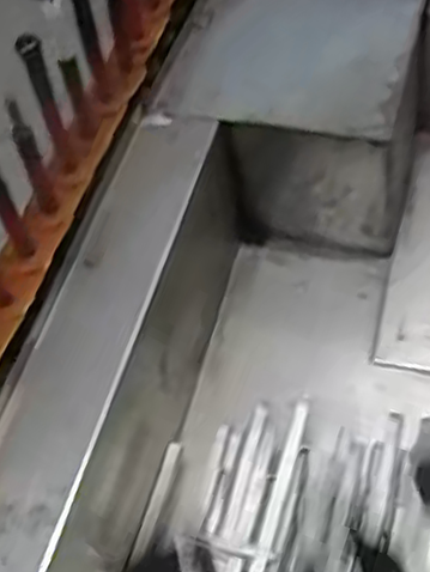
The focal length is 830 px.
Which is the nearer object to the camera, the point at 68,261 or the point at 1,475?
the point at 1,475

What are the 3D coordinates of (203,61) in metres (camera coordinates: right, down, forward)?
(-0.012, -0.239, 0.886)

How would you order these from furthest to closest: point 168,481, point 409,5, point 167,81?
point 409,5
point 167,81
point 168,481

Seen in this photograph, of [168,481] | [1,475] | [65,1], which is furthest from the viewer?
[168,481]

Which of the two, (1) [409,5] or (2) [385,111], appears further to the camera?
(1) [409,5]

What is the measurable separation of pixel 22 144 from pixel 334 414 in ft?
1.255

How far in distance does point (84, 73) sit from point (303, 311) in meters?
0.326

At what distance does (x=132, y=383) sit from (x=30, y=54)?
291 millimetres

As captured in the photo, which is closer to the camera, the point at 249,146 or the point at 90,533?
the point at 90,533

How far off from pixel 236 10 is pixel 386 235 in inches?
12.95

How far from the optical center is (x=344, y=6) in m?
0.998

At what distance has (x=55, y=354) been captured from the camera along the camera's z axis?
69.9 cm

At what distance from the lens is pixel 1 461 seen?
620 mm

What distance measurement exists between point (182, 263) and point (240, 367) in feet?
0.472

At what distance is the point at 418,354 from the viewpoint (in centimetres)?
84.0

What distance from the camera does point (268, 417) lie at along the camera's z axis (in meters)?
0.808

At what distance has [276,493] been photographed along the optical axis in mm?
723

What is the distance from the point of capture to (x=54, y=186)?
748 millimetres

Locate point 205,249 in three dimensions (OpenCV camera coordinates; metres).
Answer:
(-0.010, -0.041, 0.930)

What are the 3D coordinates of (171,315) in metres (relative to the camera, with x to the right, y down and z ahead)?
(-0.046, 0.032, 0.889)

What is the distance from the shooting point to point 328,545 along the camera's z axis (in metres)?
0.724

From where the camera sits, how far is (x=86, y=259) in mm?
745

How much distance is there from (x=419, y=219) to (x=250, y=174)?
0.209 m
